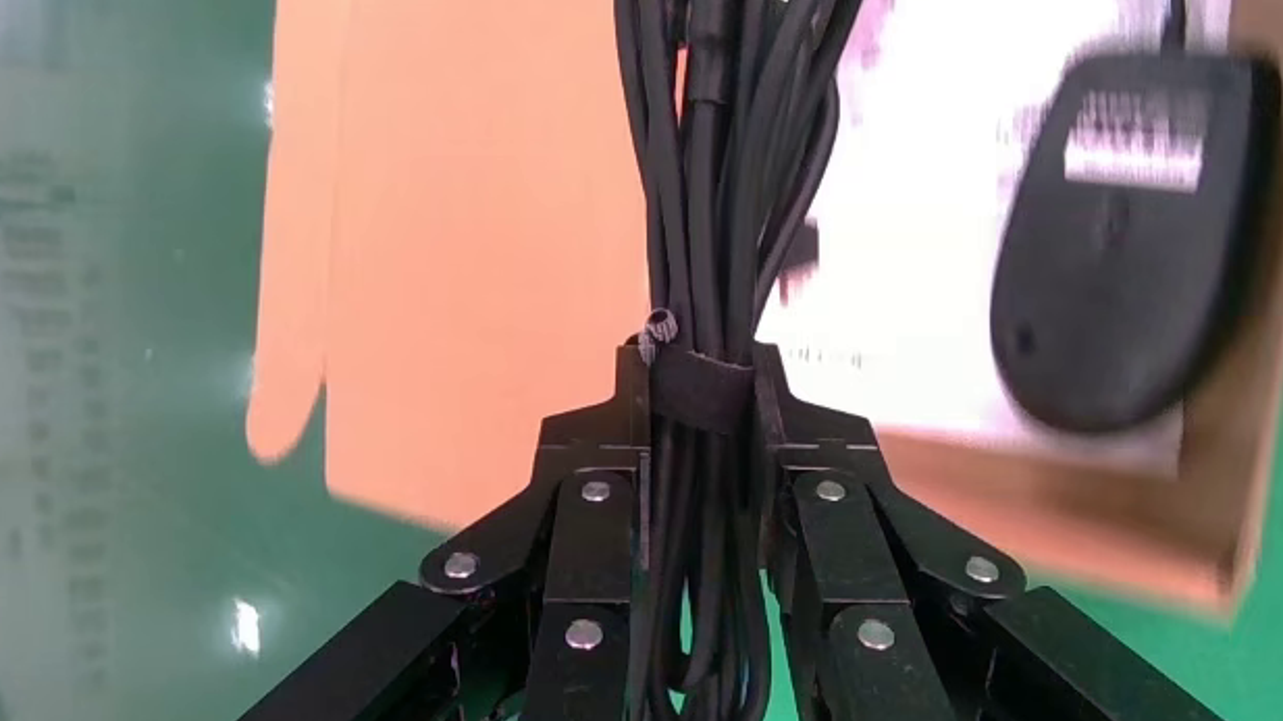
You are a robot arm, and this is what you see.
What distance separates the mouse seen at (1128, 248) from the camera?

23.7 centimeters.

